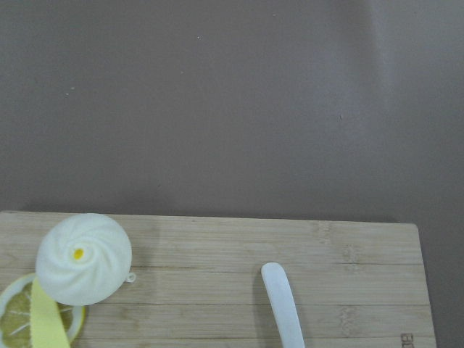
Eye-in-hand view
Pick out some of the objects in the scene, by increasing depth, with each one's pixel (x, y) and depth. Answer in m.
1. white steamed bun toy: [85, 258]; 0.207 m
2. yellow strip: [47, 330]; 0.218 m
3. lemon slice: [15, 300]; 0.225 m
4. white plastic knife: [277, 286]; 0.245 m
5. wooden cutting board: [199, 283]; 0.250 m

